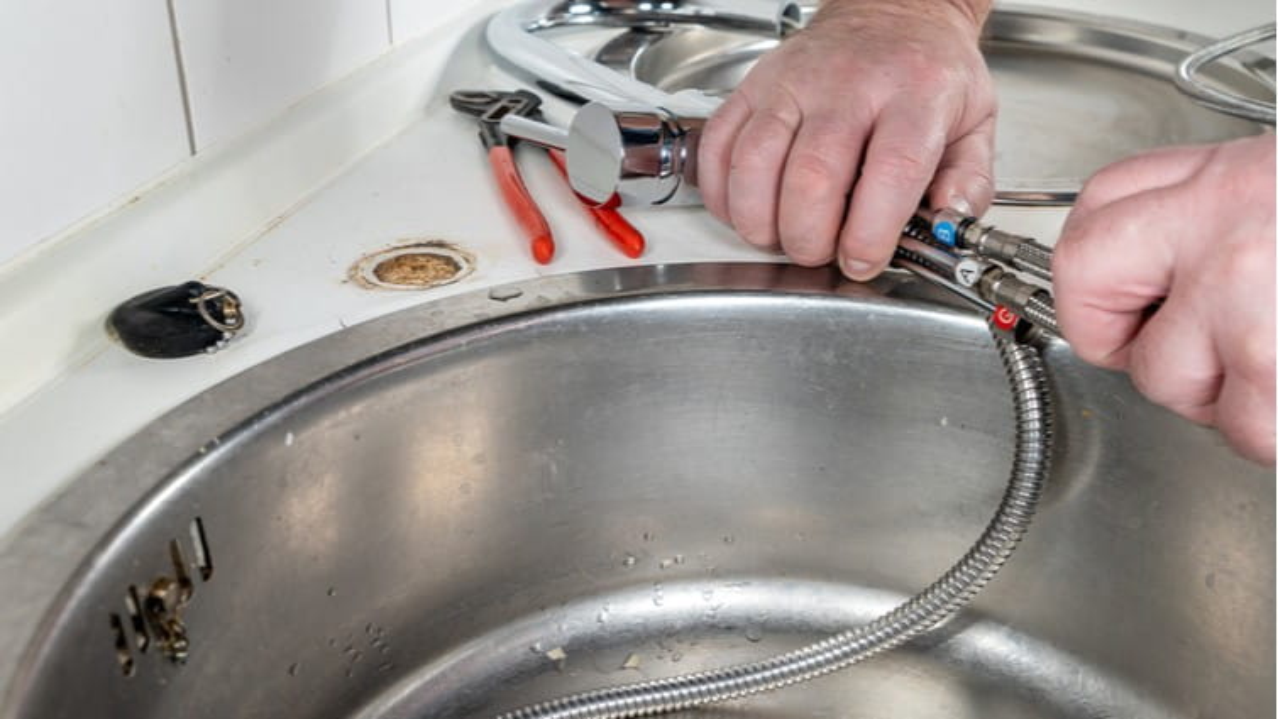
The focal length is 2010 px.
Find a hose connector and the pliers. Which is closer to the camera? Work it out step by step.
Hose connector: pixel (989, 241), depth ≈ 115.2 cm
Pliers: pixel (513, 180), depth ≈ 133.6 cm
Depths: 115.2 < 133.6
Answer: hose connector
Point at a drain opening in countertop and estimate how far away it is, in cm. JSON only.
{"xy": [413, 266], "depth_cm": 126.0}
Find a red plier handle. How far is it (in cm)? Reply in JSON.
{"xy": [522, 203], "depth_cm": 131.0}
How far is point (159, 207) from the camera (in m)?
1.202
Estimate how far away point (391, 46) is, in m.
1.487
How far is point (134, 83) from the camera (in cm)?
118.2
